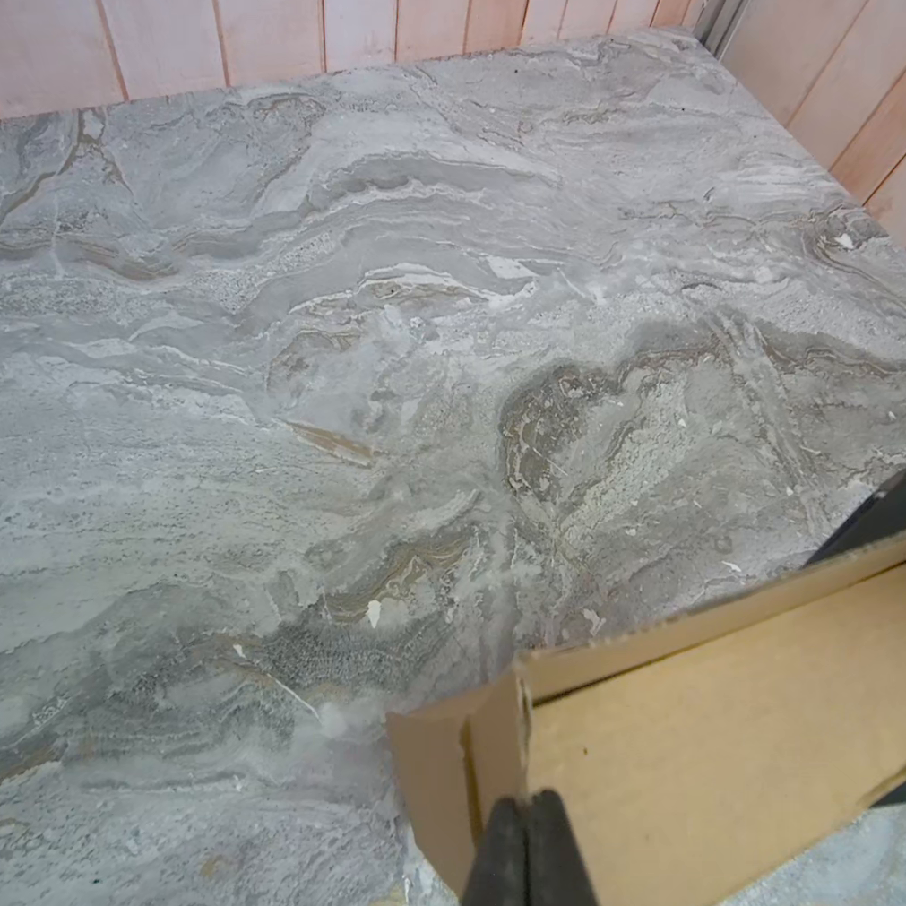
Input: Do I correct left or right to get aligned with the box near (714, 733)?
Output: right
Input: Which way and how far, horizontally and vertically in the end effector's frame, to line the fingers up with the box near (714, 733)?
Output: right: 0.042 m and down: 0.021 m
